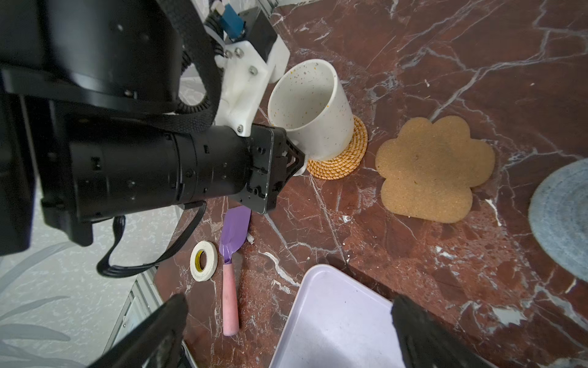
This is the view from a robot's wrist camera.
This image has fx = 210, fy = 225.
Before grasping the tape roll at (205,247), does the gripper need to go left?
yes
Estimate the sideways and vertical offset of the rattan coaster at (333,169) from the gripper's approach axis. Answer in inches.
3.0 inches to the right / 1.4 inches down
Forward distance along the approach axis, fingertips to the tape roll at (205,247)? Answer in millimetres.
265 millimetres
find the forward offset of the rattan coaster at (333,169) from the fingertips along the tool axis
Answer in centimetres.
23.2 centimetres
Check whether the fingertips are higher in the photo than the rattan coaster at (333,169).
no
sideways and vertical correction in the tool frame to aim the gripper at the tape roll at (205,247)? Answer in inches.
6.3 inches to the left / 8.2 inches down
